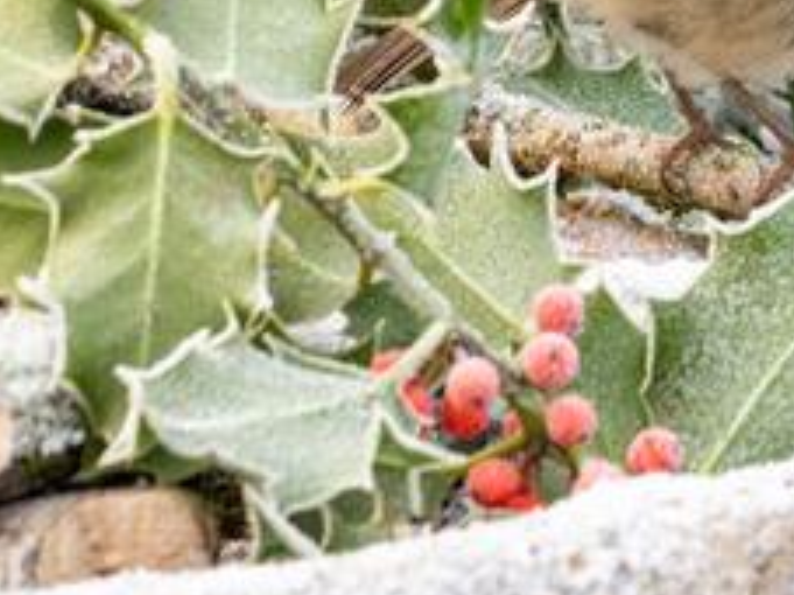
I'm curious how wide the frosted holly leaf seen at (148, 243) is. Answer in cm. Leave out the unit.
4.1
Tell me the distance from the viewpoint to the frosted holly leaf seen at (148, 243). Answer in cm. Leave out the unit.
72.7
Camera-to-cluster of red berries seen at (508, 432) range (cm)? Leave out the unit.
75.8
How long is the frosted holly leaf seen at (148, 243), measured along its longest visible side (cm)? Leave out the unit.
6.2
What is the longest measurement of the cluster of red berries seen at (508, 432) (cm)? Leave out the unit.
5.3
